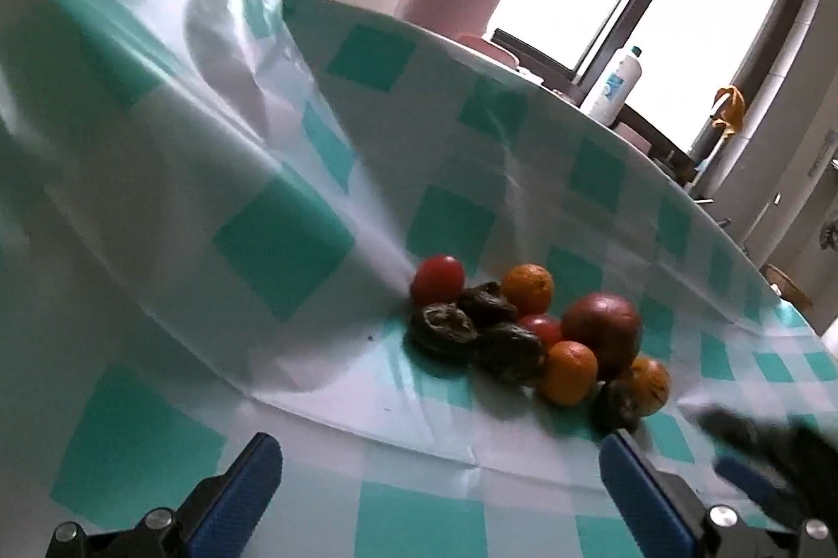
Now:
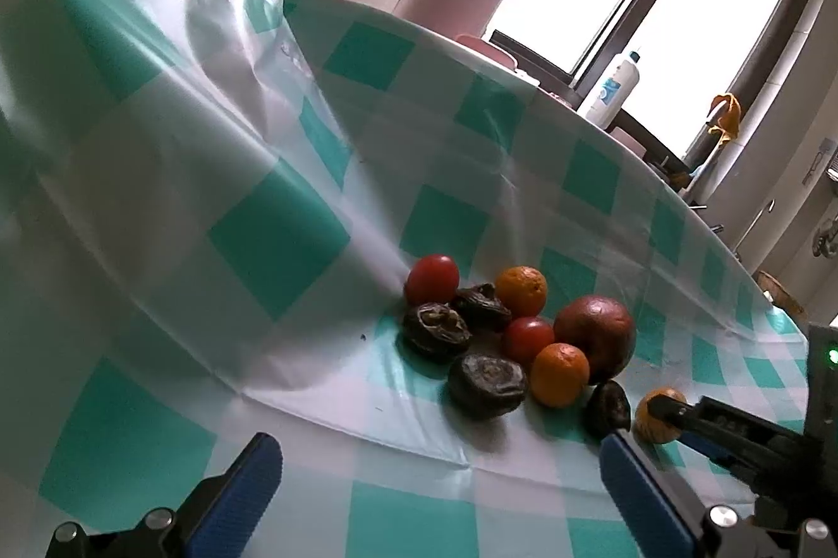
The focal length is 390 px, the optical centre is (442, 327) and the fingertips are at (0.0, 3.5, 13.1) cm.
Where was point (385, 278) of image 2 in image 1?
[392, 279]
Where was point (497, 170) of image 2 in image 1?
[501, 169]
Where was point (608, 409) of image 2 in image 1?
[617, 406]
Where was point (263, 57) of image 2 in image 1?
[263, 63]
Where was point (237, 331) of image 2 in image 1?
[244, 334]
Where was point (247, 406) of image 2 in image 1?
[256, 408]
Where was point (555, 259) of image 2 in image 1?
[562, 256]
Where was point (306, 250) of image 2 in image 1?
[311, 253]
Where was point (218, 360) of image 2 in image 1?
[226, 364]
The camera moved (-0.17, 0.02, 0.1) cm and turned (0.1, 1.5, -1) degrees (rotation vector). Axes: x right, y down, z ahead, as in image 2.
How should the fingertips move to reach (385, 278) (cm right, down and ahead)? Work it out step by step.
Same point in image 1: (392, 279)
Lens distortion: small
Without the rotation = (392, 279) rotated by (-0.1, -1.5, 1) degrees = (382, 279)
Disparity in x = 382 - 385 = -3 px, too small to triangulate
Estimated depth ≈ 22.1 cm
Right of the camera = (x - centre x) · depth / focal length = (385 - 442) · 22.1 / 390 = -3.2 cm
Down from the camera = (y - centre y) · depth / focal length = (278 - 327) · 22.1 / 390 = -2.8 cm
From the fingertips = (right, down, depth) - fingertips = (-3.2, -2.8, 22.1) - (0.0, 3.5, 13.1) = (-3.2, -6.3, 9.0) cm
Between the fingers? no
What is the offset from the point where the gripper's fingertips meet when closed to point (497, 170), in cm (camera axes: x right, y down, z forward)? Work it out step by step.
Same point in image 1: (501, 169)
Lens distortion: small
Without the rotation = (501, 169) rotated by (-0.1, -1.5, 1) degrees = (493, 171)
Disparity in x = 493 - 497 = -4 px, too small to triangulate
Estimated depth ≈ 28.6 cm
Right of the camera ≈ 4.3 cm
Down from the camera ≈ -12.3 cm
From the fingertips = (right, down, depth) - fingertips = (4.3, -12.3, 28.6) - (0.0, 3.5, 13.1) = (4.3, -15.8, 15.5) cm
Between the fingers? no
